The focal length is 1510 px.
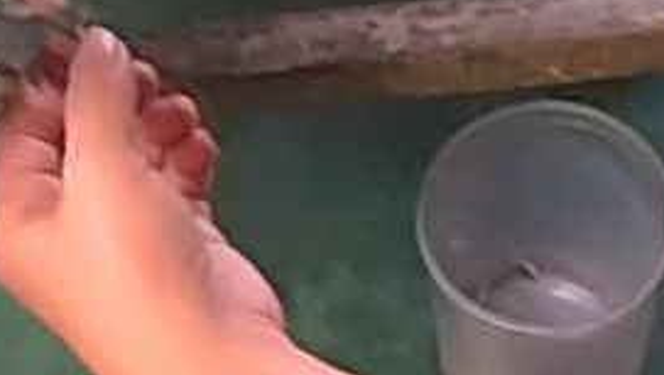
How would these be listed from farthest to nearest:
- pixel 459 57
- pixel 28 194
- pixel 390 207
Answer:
pixel 390 207 > pixel 459 57 > pixel 28 194

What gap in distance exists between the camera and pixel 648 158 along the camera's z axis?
61.9 cm

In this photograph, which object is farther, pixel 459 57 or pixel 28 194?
pixel 459 57

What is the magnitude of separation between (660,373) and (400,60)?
0.209m

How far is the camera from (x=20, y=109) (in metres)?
0.483

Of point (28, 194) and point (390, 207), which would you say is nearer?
point (28, 194)

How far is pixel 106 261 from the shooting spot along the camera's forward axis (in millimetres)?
424

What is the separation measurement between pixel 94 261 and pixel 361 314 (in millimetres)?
330

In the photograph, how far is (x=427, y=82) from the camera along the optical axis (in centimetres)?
62.3

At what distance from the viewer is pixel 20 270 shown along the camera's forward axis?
1.433 feet

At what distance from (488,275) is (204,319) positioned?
1.145 feet

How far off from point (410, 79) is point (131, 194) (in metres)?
0.216

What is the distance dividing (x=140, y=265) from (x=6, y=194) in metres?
0.065

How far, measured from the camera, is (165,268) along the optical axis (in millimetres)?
422

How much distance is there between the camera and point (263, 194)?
0.764 meters

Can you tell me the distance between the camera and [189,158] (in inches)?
19.64

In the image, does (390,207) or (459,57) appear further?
(390,207)

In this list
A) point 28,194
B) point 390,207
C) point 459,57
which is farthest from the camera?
point 390,207

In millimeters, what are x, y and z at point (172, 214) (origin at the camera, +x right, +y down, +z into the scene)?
(-44, 8, 431)

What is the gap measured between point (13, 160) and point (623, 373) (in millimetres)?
336

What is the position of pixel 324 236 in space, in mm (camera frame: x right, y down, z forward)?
(-4, 25, 763)

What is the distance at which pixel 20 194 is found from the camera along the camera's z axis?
0.462 m

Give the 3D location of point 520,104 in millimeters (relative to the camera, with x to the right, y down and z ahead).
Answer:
(79, -35, 635)
